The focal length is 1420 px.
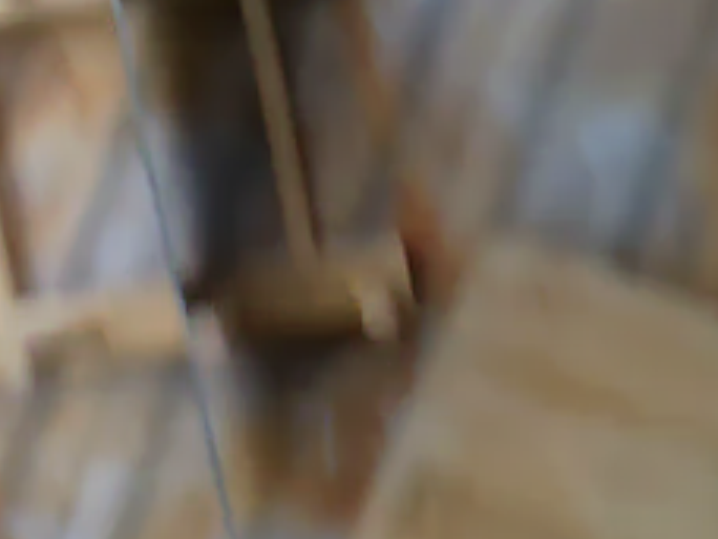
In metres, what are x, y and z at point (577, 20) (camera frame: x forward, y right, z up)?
(0.438, 0.067, 0.076)

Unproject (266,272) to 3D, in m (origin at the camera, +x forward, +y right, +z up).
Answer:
(0.441, -0.029, -0.001)

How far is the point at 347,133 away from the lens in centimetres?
44.1

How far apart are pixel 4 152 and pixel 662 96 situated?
0.205 metres

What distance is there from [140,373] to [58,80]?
95mm

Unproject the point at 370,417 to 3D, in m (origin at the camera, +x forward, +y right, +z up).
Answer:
(0.448, 0.003, -0.047)

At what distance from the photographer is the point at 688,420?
43.2 centimetres

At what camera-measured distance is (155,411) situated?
1.471ft

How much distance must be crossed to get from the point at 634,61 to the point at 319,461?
158 mm

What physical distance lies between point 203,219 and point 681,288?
0.150 meters

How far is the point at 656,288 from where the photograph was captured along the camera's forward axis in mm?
445

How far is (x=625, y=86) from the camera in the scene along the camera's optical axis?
1.443ft

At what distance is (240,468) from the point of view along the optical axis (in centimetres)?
45.0

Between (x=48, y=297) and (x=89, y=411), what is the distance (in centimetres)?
3.8

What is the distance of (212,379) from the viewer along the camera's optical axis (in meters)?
0.447

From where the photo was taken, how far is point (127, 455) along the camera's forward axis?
0.449m

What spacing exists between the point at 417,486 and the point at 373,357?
43mm

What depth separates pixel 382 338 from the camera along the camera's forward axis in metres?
0.447
